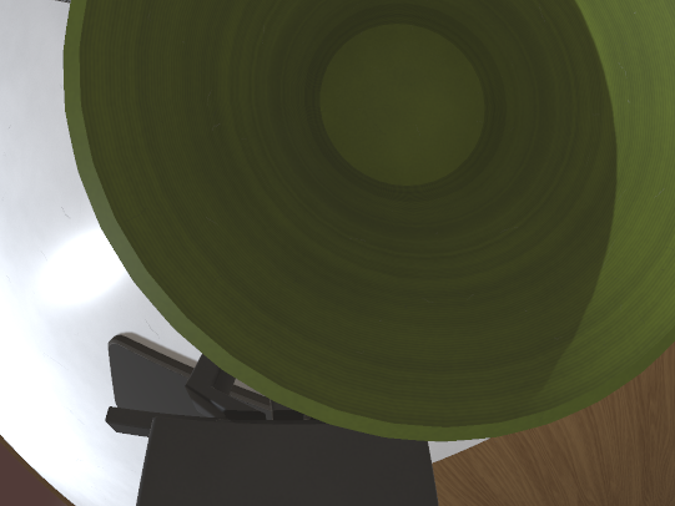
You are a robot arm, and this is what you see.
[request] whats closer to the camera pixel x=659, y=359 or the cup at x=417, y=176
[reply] The cup at x=417, y=176 is nearer.
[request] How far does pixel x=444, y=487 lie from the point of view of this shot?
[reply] It's roughly 1084 millimetres from the lens.
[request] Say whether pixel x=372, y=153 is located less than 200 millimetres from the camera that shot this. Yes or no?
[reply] Yes.
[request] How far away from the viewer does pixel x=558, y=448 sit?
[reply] About 959 millimetres from the camera.
